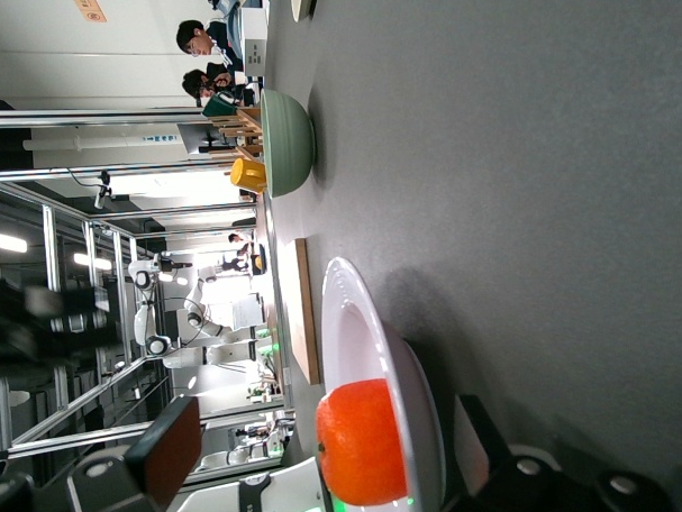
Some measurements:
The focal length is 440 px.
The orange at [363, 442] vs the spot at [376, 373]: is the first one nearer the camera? Yes.
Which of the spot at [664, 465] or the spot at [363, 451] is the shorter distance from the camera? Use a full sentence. For the spot at [664, 465] versus the spot at [363, 451], closer to the camera is the spot at [664, 465].
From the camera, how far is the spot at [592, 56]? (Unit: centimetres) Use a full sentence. Relative to the camera, the spot at [592, 56] sits at a depth of 11.1 cm.
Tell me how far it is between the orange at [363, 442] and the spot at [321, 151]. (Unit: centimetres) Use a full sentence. The Euclidean distance from the orange at [363, 442] to the spot at [321, 151] measures 34.6 cm.
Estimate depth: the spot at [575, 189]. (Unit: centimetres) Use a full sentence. The camera's distance to the spot at [575, 189] comes out to 12.1 cm.
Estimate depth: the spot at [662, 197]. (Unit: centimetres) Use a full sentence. Seen from the camera, the spot at [662, 197] lies at a depth of 9.6 cm.
